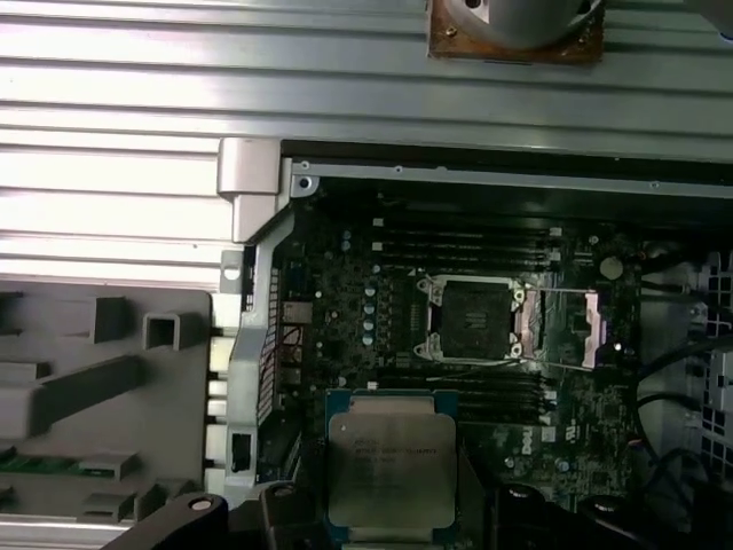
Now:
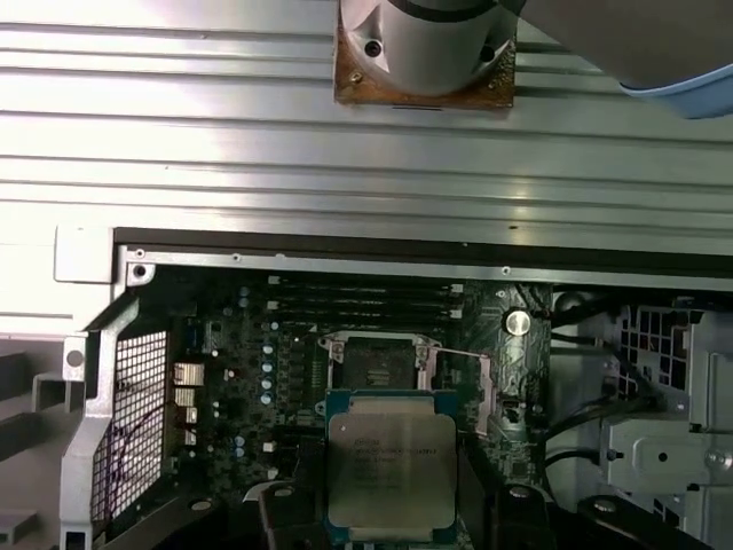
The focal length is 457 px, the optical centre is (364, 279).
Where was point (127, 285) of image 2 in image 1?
[291, 197]
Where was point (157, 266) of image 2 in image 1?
[320, 178]
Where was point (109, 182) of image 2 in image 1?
[206, 132]
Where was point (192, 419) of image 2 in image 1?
[299, 358]
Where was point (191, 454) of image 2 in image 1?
[295, 393]
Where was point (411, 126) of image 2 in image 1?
[501, 80]
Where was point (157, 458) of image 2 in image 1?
[271, 392]
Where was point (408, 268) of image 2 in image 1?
[563, 181]
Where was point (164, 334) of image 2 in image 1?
[277, 271]
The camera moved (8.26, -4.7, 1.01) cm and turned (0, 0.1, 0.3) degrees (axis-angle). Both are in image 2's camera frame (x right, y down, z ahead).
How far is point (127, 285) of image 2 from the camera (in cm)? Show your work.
In image 1: (291, 197)
Lens distortion: small
Corrected for the turn = (291, 197) rotated by (0, -0.1, -0.3) degrees = (290, 197)
Parallax in x = 290 - 127 = 163 px
Pixels from centre = 290 - 364 = -74 px
Depth = (focal length * move right - pixels from centre * move ahead) / parallax = (457 * 8.26 - (-74) * 1.01) / 163 = (3774.82 - (-74.74)) / 163 = 3849.56 / 163 = 23.6 cm
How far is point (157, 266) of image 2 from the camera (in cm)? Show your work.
In image 1: (320, 178)
Lens distortion: small
Corrected for the turn = (320, 178) rotated by (0, -0.1, -0.3) degrees = (319, 178)
Parallax in x = 319 - 157 = 162 px
Pixels from centre = 319 - 364 = -45 px
Depth = (focal length * move right - pixels from centre * move ahead) / parallax = (457 * 8.26 - (-45) * 1.01) / 162 = (3774.82 - (-45.45)) / 162 = 3820.27 / 162 = 23.6 cm
